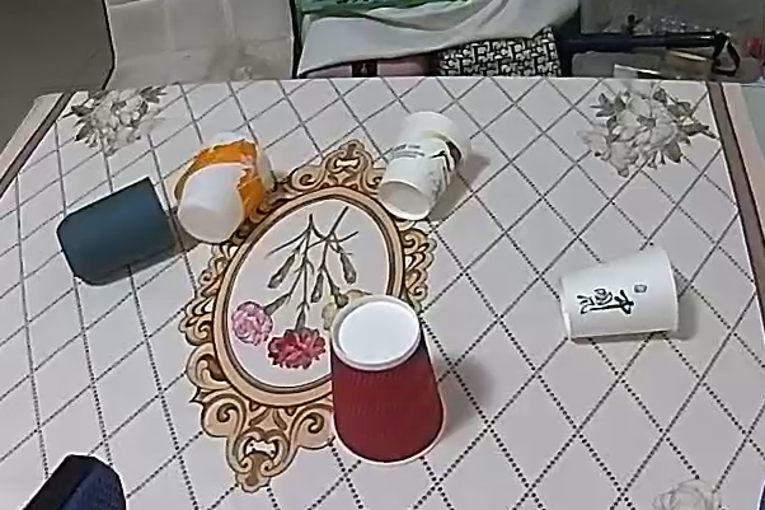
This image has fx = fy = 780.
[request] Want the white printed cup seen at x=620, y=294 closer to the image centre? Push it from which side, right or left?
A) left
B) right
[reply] B
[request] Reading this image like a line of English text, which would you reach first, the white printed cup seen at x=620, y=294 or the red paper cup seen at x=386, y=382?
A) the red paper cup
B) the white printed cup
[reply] A
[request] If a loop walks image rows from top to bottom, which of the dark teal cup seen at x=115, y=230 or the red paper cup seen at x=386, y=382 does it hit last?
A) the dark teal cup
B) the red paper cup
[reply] B
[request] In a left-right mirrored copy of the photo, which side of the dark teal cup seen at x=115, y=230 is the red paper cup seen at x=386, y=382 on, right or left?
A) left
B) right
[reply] A
